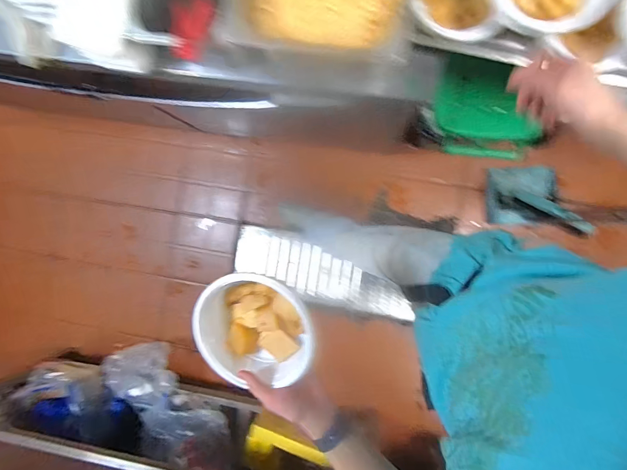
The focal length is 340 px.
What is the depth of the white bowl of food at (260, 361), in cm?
47.7
